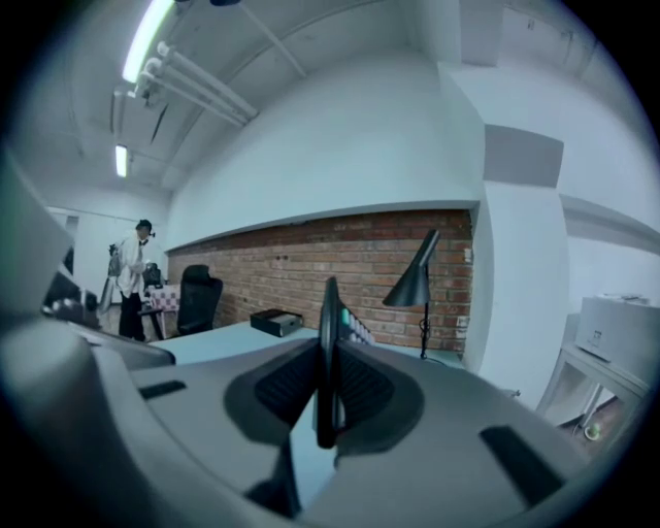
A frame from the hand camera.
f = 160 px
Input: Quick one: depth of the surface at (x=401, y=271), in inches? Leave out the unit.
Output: 27.3
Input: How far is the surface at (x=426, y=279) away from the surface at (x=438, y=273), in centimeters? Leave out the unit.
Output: 27.8
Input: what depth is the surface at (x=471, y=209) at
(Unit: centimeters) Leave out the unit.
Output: 53.8
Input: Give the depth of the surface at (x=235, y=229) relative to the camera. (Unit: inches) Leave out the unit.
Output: 42.7
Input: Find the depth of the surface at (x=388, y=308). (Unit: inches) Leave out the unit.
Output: 27.9
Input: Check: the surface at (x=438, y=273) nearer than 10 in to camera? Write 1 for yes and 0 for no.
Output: 0
